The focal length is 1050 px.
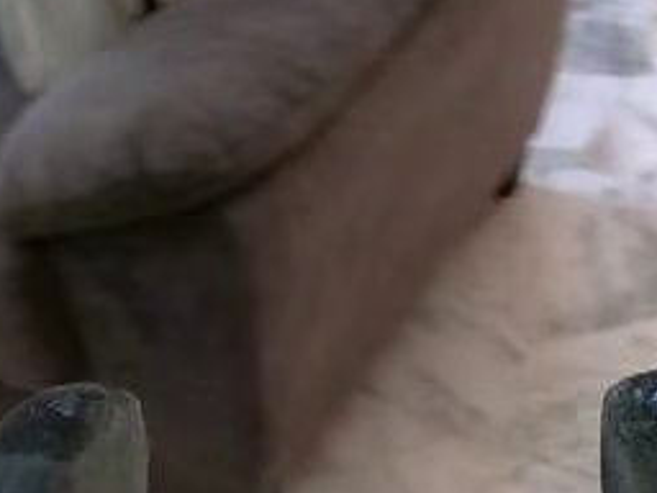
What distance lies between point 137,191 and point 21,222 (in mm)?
128

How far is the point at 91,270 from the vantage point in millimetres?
916

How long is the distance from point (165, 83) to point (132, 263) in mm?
155

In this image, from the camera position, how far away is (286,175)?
2.868ft

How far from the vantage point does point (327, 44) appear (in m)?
0.916

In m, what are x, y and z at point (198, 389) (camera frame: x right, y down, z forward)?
(-0.117, 0.130, 0.941)

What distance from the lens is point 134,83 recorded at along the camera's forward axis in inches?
33.75

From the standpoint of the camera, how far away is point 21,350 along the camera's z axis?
39.19 inches

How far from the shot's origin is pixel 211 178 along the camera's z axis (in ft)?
2.718

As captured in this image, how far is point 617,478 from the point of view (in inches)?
3.94

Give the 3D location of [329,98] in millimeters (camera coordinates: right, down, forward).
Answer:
(1, -124, 907)

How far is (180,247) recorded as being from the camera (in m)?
0.862

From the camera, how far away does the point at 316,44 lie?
2.980ft

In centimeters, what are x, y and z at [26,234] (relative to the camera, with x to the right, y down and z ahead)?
(-26.1, -0.9, 90.3)
